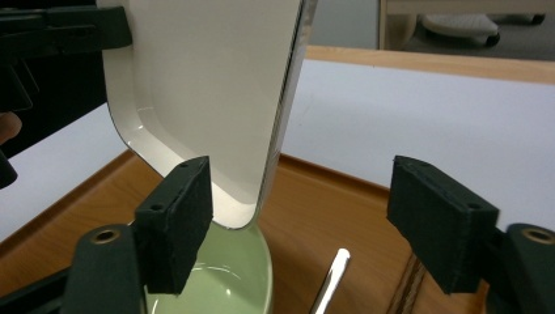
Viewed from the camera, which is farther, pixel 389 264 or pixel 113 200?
pixel 113 200

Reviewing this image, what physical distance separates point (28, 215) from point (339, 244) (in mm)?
347

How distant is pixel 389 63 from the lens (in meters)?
0.444

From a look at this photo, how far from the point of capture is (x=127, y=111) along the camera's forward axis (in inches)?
8.22

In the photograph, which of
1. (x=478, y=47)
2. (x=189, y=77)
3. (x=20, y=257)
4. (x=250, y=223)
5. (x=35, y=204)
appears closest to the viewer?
(x=250, y=223)

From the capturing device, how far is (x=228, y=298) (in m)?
0.201

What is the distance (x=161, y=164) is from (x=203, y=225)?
4.52 inches

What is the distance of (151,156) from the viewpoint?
0.640 ft

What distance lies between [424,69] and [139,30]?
0.373 meters

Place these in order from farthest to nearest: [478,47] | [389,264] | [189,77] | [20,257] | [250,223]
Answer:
[478,47], [20,257], [389,264], [189,77], [250,223]

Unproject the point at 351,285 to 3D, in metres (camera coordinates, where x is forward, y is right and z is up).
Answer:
(0.193, 0.051, -0.088)

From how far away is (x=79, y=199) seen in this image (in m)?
0.319

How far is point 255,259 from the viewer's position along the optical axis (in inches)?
6.99

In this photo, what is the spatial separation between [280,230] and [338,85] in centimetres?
23.6

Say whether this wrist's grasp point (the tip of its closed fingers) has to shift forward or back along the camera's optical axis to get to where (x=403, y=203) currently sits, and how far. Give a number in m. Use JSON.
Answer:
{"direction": "back", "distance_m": 0.017}

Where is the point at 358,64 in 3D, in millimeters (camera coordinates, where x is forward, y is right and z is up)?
(421, 120, 137)

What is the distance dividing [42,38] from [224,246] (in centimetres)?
16.5

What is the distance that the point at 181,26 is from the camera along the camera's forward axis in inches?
6.23

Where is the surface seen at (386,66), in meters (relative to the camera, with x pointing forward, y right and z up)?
(0.439, 0.170, 0.140)

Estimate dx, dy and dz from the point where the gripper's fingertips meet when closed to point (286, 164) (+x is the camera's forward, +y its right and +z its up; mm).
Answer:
(176, 0, -1)

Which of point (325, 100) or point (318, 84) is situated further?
point (318, 84)

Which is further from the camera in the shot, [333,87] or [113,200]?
[333,87]

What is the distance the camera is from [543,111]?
27.8 centimetres

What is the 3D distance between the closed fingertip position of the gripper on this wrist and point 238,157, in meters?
0.053

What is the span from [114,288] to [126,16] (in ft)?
0.621

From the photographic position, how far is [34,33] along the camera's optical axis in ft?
0.502

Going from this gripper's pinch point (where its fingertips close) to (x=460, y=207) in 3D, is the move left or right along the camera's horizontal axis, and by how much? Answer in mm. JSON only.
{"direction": "right", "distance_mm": 37}
